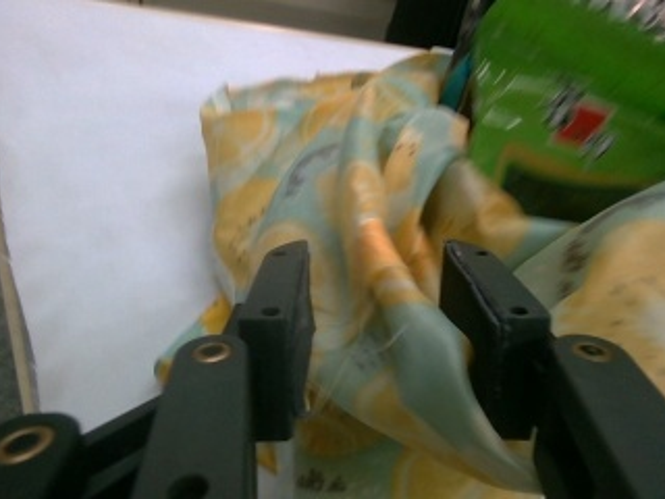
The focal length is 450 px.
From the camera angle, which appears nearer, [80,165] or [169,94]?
[80,165]

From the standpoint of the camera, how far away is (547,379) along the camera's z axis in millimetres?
70

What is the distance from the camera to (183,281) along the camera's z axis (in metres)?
0.189

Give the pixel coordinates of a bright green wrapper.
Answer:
(607, 115)

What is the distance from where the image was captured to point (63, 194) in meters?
0.203

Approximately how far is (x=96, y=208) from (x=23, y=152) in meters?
0.050

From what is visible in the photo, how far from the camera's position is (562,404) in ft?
0.210

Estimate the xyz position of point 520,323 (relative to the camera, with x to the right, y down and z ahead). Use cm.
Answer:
(3.0, 1.2, 7.2)

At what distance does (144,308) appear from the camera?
174 mm

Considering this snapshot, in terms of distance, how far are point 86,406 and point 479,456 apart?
12.2cm

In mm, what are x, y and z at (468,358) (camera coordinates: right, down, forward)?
(24, 20, 81)

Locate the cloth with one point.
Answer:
[381,302]

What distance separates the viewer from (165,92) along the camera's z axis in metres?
0.302

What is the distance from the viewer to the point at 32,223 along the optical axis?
18.5 cm

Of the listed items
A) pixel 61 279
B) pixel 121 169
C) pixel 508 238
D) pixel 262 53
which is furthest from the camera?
pixel 262 53

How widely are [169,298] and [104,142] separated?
0.113 metres

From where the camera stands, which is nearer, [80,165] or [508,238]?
[508,238]

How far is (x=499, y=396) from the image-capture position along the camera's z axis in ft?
0.245

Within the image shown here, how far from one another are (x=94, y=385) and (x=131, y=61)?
0.853 feet
